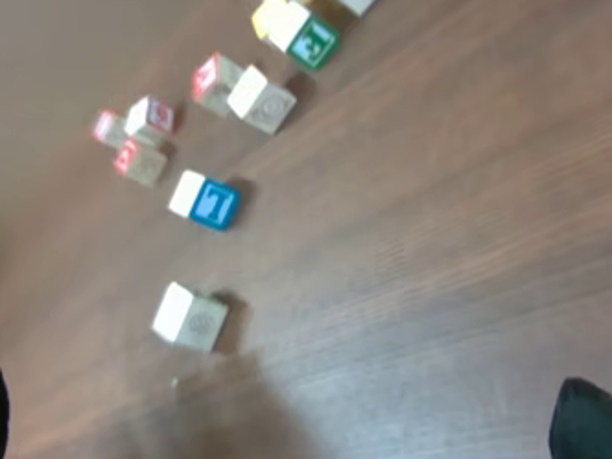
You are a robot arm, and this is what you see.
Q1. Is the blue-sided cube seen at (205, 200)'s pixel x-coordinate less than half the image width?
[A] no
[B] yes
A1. B

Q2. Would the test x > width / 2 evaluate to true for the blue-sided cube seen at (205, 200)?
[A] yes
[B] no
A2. B

